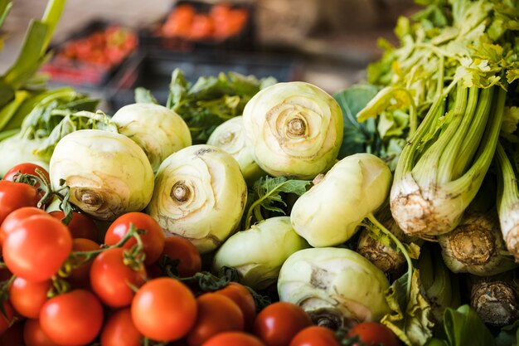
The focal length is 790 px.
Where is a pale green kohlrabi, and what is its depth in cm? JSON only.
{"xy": [334, 285], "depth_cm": 65.7}
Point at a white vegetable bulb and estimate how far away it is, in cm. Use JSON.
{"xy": [199, 196], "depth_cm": 71.0}
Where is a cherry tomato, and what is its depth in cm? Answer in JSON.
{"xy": [164, 309], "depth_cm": 56.4}
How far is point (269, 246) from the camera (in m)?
0.705
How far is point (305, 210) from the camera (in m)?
0.689
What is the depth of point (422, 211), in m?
0.651
